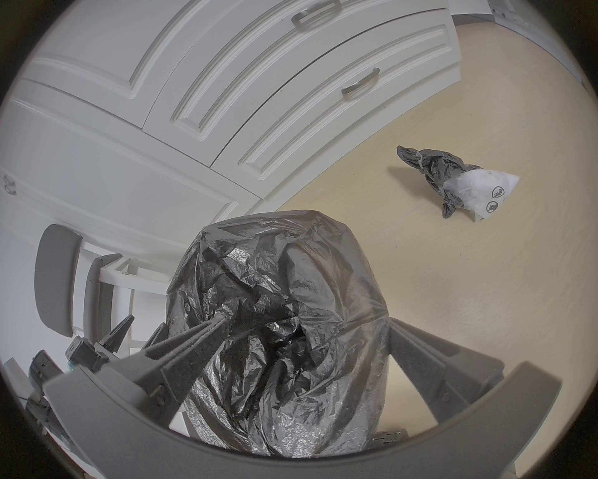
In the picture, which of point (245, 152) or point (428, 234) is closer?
point (428, 234)

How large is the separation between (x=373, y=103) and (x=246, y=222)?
43.2 centimetres

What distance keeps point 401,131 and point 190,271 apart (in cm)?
56.0

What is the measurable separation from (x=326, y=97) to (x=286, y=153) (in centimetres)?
16.5

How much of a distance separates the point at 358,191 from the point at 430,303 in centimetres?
29.4

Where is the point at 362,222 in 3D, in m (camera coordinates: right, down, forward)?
(0.148, -0.041, 0.358)

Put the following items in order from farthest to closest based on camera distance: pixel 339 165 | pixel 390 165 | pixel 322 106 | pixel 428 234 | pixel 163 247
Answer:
pixel 163 247 → pixel 339 165 → pixel 390 165 → pixel 322 106 → pixel 428 234

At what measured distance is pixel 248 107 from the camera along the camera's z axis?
263 mm

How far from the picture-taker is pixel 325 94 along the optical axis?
27.6 centimetres

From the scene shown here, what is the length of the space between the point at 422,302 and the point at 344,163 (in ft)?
1.312

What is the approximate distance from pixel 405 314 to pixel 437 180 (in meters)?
0.238

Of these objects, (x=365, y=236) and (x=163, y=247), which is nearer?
(x=365, y=236)

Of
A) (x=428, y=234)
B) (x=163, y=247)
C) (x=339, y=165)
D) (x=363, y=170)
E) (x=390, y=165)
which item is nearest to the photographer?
(x=428, y=234)

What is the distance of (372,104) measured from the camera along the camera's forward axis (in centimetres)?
30.8

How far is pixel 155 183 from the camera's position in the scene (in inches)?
12.37

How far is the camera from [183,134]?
259 millimetres

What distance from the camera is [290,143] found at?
36.2 cm

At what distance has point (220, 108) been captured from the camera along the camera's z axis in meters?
0.247

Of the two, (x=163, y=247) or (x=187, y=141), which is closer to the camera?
(x=187, y=141)

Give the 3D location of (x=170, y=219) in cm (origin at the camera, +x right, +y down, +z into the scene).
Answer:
(-40.2, -6.6, 42.2)

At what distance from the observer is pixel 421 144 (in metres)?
0.305

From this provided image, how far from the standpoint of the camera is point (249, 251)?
14.7 cm

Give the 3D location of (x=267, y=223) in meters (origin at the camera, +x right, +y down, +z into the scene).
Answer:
(-0.029, -0.016, 0.149)
